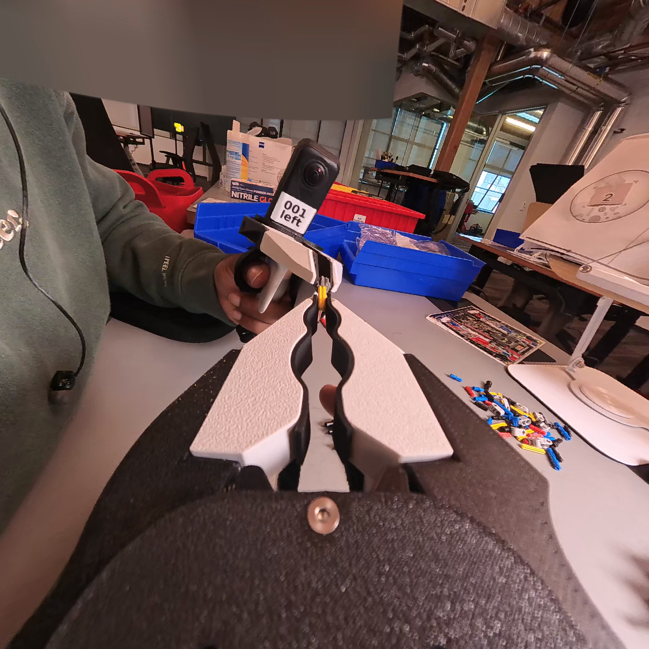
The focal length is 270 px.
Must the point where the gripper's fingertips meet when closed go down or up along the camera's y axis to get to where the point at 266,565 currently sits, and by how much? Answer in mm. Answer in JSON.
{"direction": "down", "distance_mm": 53}

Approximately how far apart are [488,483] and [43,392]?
252 millimetres

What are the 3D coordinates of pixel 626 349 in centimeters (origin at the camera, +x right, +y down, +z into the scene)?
(309.2, 25.8, 278.5)

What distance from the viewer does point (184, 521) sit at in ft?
0.160

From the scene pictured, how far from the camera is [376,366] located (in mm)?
89

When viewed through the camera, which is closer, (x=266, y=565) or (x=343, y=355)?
(x=266, y=565)

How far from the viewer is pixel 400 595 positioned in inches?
1.61

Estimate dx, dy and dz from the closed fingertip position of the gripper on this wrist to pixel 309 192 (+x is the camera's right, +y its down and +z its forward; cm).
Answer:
(-1.4, -11.6, 11.5)

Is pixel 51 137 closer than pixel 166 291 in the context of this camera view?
Yes

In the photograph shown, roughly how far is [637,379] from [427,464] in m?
2.189

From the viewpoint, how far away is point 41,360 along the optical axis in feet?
0.593

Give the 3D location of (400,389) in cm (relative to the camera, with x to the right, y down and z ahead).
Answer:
(2.2, 1.9, 8.0)

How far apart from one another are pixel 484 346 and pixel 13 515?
569 millimetres

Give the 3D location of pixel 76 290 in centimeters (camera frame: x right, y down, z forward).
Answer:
(-20.2, -2.8, 22.1)

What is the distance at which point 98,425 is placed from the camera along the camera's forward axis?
21.4cm

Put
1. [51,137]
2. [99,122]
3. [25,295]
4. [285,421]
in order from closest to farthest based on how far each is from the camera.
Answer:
[285,421] < [25,295] < [51,137] < [99,122]

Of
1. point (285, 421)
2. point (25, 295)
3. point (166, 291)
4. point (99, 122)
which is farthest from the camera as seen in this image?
point (99, 122)

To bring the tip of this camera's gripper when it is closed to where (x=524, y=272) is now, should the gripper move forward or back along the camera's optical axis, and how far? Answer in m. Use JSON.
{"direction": "forward", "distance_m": 1.669}

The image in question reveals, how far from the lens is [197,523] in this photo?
0.048 meters

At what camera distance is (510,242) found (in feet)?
7.180

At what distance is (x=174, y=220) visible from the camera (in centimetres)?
82.1

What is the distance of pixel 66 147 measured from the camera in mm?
218

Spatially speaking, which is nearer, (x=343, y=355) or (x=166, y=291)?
(x=343, y=355)

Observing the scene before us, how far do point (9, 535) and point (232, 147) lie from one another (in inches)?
47.43

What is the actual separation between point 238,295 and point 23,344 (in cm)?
13.9

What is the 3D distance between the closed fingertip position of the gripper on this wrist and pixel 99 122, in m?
1.352

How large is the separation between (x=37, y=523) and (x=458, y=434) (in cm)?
23.5
